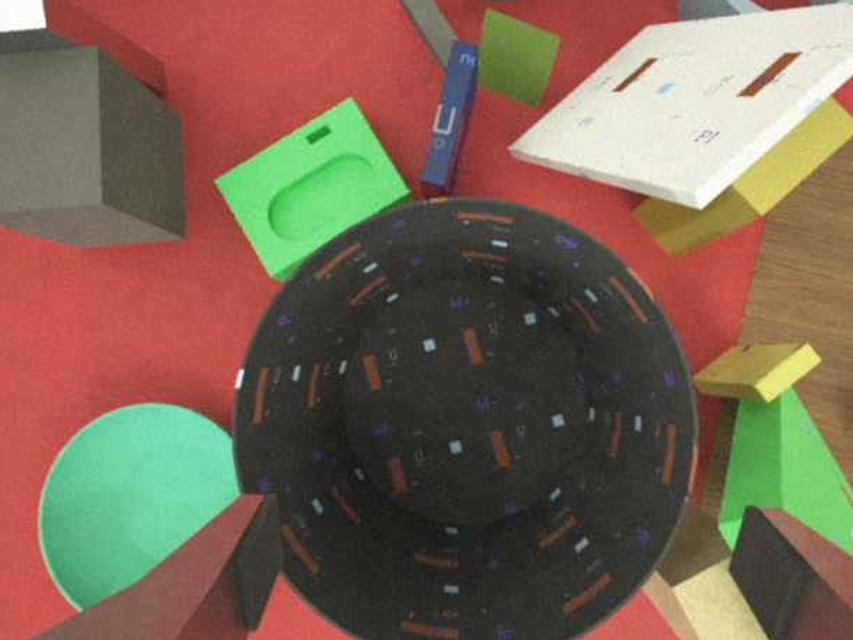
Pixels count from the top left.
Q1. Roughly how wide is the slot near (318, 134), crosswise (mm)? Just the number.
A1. 7

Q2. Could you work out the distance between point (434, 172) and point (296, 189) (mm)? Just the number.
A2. 100

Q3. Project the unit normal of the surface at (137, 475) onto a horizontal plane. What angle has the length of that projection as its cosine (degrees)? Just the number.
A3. 89

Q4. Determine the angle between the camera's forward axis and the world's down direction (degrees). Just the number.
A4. 6

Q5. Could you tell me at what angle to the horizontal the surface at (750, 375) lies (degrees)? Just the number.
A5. 90

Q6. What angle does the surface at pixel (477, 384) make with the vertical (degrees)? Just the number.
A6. 90

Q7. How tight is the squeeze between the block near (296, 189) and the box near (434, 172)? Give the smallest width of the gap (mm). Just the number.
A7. 10

